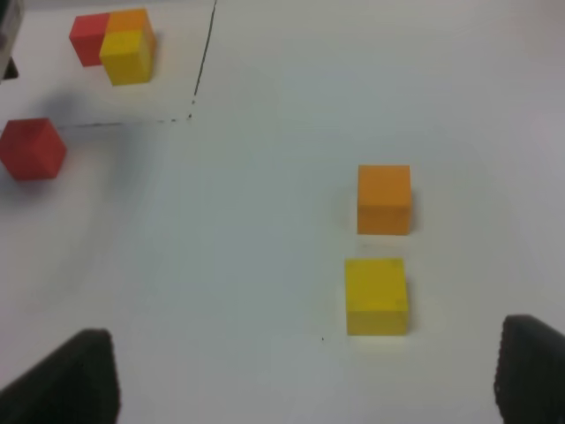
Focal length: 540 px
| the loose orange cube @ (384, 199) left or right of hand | Right |
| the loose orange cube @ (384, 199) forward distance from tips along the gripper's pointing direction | 0.275 metres |
